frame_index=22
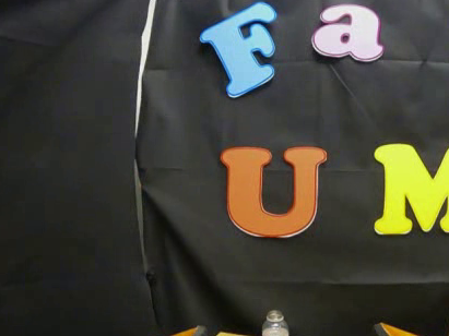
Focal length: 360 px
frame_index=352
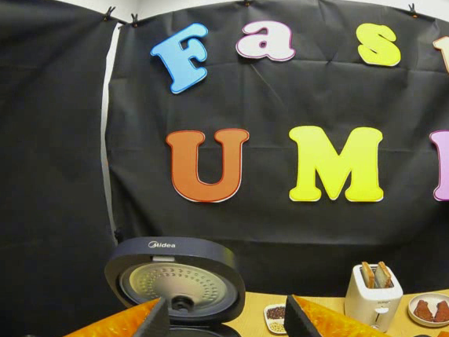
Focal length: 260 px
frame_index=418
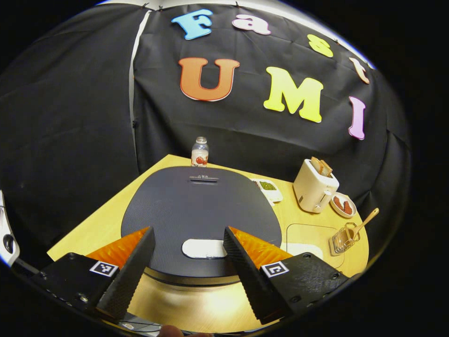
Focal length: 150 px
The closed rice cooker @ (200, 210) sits 19.0 cm from the camera.
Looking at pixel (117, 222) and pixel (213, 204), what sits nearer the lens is pixel (213, 204).
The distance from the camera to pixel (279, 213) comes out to 46.1 cm.
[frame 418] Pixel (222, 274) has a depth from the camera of 11.2 cm.
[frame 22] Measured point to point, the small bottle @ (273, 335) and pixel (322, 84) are 79.2 cm apart.
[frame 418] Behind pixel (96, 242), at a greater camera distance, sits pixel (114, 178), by 51.1 cm.
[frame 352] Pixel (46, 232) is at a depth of 72.1 cm.
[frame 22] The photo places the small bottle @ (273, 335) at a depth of 66.9 cm.
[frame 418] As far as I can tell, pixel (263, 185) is 59.8 cm from the camera.
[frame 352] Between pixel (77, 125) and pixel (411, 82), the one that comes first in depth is pixel (411, 82).
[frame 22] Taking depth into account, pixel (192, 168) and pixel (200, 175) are 3.5 cm apart.
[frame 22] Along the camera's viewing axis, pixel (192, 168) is 108.9 cm out.
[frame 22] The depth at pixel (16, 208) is 78.0 cm.
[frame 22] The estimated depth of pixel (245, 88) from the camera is 106.6 cm.
